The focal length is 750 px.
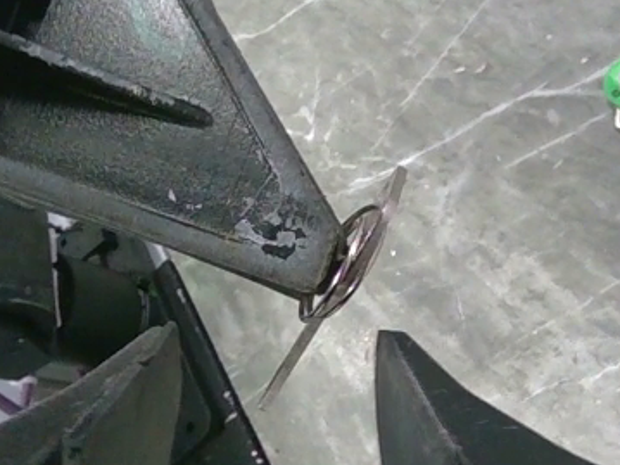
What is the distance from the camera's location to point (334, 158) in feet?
1.357

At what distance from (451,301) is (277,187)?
230 millimetres

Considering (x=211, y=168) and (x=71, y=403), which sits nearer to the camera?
(x=71, y=403)

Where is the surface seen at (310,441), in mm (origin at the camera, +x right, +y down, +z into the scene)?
(0, 104, 372)

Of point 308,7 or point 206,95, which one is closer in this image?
point 206,95

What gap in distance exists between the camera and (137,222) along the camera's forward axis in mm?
134

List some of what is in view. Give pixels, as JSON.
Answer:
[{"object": "small ring", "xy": [360, 248]}]

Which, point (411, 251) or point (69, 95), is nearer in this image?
point (69, 95)

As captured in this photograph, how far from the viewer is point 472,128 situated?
0.368 meters

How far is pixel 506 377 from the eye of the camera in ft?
1.059

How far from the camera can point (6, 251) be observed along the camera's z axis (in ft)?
1.167

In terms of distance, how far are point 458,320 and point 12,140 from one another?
24.5cm

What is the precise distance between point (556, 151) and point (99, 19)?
248 mm

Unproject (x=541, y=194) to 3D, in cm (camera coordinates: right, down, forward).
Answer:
(10.4, -1.7, 33.7)

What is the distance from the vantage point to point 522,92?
357 mm

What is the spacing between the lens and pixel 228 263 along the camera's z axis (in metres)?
0.134

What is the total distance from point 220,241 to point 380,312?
24.4 cm

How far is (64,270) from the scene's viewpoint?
1.347ft
